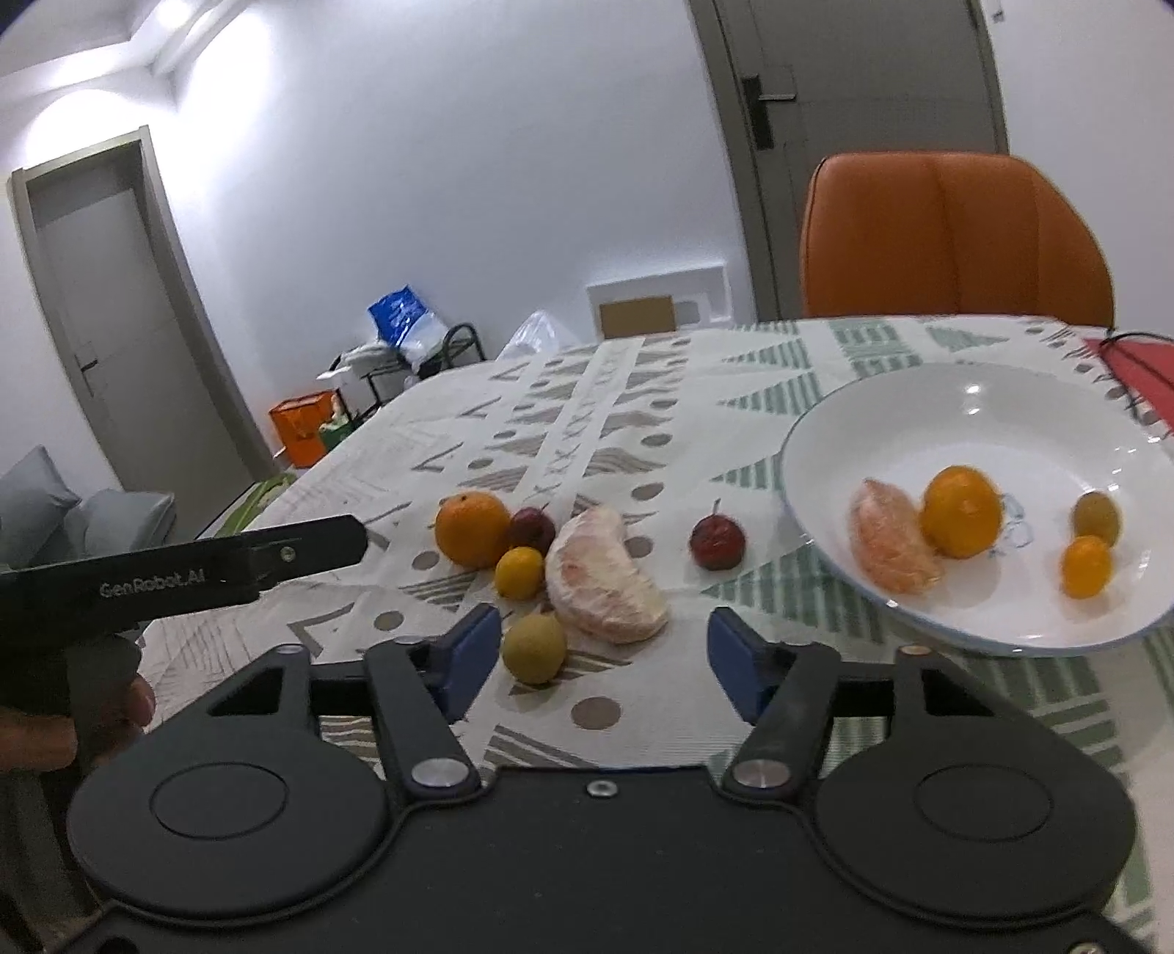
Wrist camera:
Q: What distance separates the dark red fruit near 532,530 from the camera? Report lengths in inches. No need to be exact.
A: About 10 in.
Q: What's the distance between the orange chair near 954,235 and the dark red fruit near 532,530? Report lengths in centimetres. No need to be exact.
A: 70 cm
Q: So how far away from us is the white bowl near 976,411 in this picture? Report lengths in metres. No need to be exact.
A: About 0.25 m from the camera.
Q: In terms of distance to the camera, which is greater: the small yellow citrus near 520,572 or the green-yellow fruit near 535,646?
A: It would be the small yellow citrus.
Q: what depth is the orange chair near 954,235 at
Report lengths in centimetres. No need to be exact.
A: The camera is 58 cm from the orange chair near 954,235.
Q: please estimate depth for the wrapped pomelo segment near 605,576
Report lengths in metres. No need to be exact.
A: The camera is 0.23 m from the wrapped pomelo segment near 605,576.
